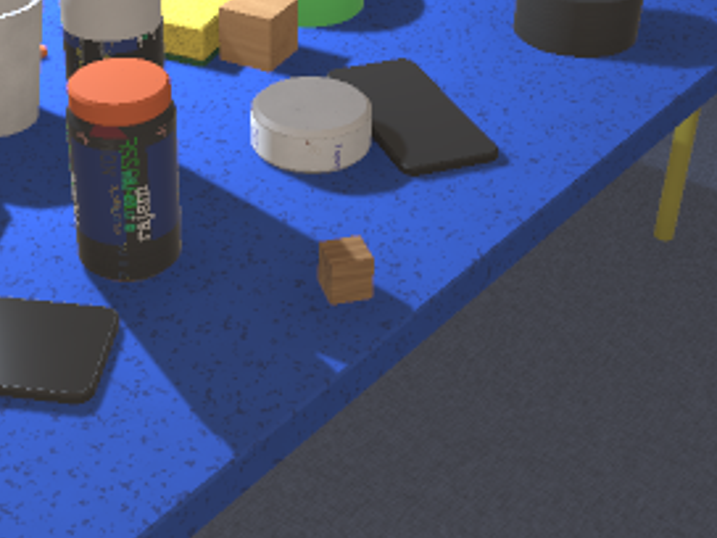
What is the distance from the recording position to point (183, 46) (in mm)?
967

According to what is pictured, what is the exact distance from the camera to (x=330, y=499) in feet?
4.897

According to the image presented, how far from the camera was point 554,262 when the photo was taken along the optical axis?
1.893 meters

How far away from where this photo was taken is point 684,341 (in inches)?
69.45

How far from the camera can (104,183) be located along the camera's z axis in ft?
2.286

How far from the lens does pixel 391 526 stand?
146.8cm

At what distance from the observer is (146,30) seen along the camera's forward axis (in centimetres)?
76.1

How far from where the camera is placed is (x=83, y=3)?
74.2 centimetres

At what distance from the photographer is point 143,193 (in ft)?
2.315
